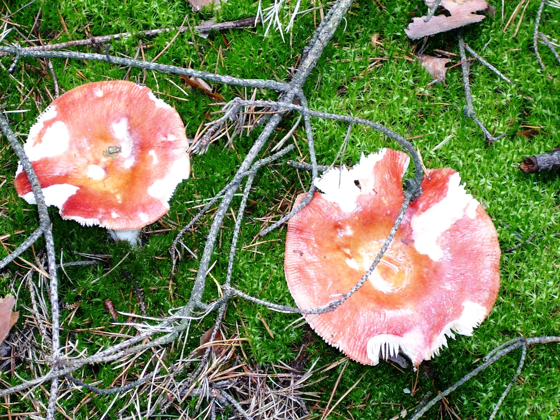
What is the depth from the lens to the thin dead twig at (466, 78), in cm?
111.6
